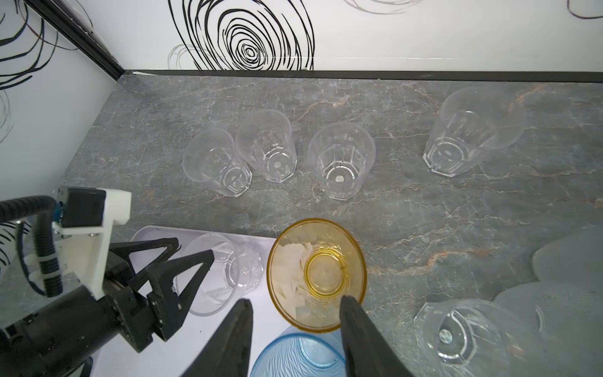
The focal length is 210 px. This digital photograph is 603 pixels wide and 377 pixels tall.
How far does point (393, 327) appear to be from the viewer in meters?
0.267

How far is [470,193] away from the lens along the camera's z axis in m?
0.302

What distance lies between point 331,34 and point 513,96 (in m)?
0.319

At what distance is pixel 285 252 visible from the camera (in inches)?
7.61

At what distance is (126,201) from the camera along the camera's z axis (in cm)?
20.2

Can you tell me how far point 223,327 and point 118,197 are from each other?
7.49 inches

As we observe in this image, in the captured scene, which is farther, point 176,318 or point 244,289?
point 244,289

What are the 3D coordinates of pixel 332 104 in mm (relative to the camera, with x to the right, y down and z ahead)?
(73, -148, 404)

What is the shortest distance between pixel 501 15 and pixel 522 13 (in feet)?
0.076

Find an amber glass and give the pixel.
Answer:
[316,274]

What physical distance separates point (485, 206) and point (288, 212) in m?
0.281

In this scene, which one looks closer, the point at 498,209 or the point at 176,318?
the point at 176,318

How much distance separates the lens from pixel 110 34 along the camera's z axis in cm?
53.5

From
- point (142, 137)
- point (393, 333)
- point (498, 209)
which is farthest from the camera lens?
point (142, 137)

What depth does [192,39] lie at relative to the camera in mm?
487

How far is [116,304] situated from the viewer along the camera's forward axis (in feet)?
0.595

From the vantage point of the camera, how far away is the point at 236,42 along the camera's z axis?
0.468 meters

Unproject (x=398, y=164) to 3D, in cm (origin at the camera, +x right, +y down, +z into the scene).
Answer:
(16.6, -3.3, 33.8)
